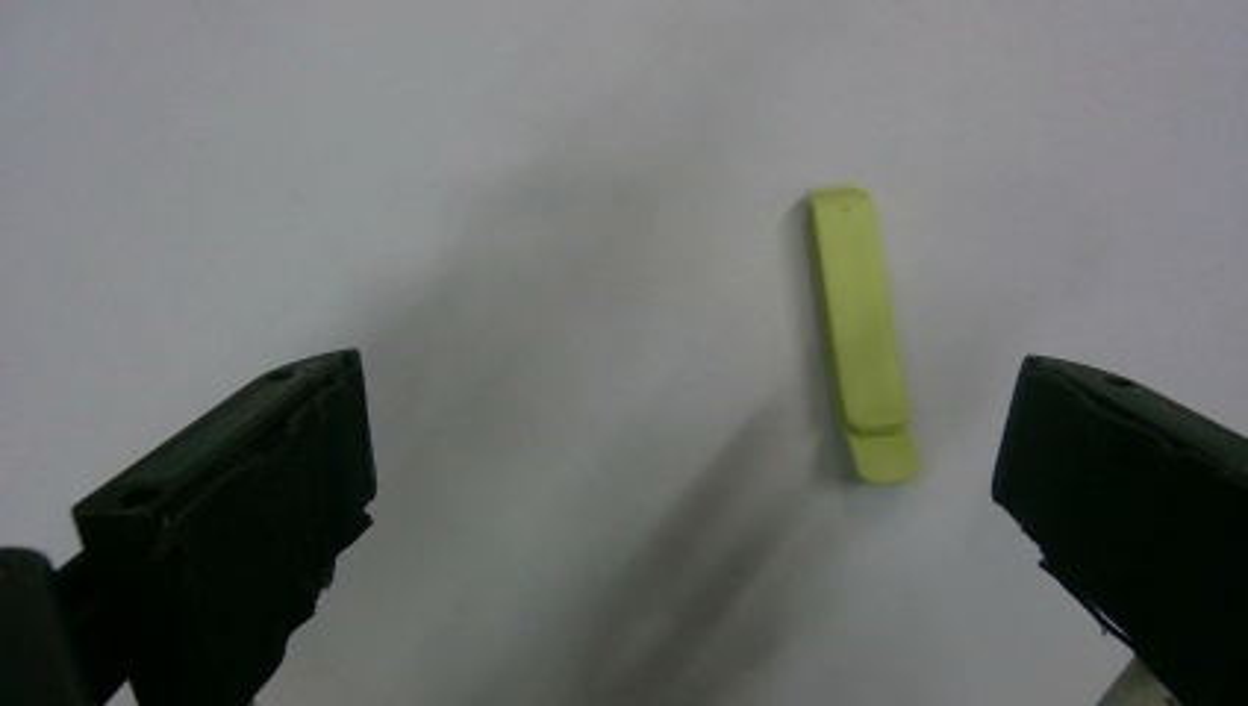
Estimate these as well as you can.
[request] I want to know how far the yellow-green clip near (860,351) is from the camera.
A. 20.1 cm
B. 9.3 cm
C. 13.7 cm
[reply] C.
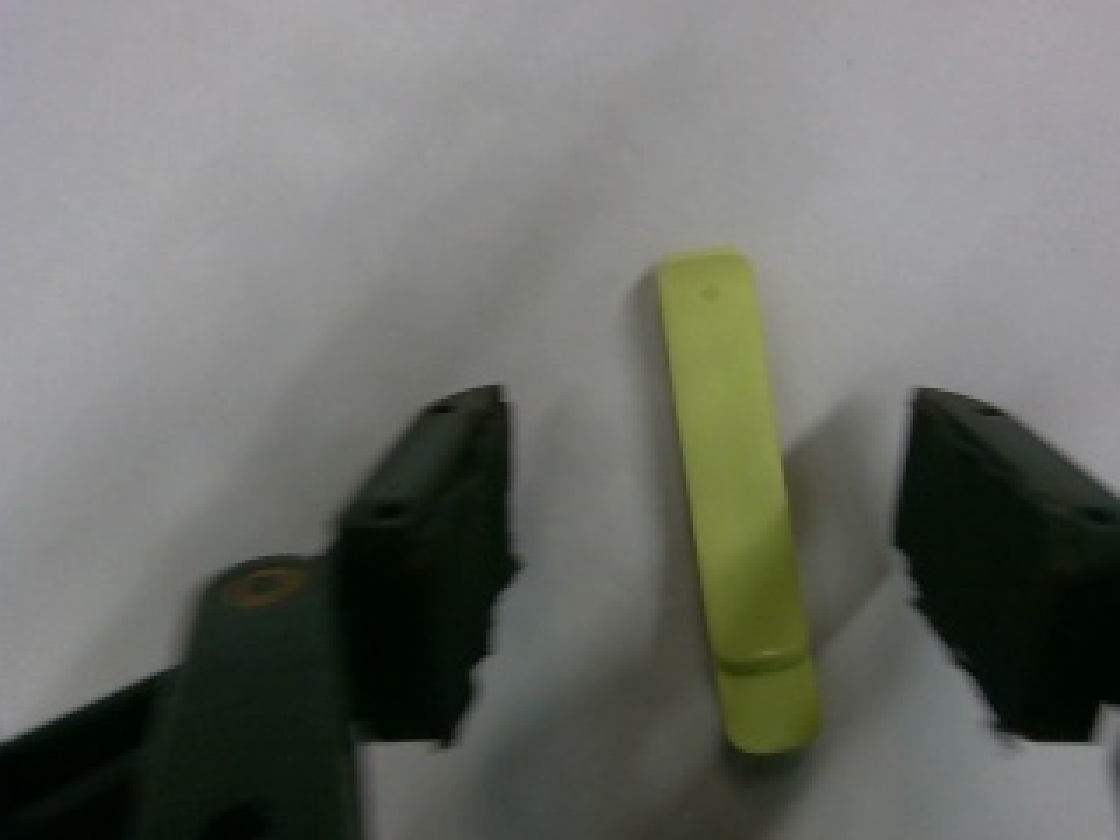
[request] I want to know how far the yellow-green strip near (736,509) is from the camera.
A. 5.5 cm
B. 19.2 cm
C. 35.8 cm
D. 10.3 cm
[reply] D.
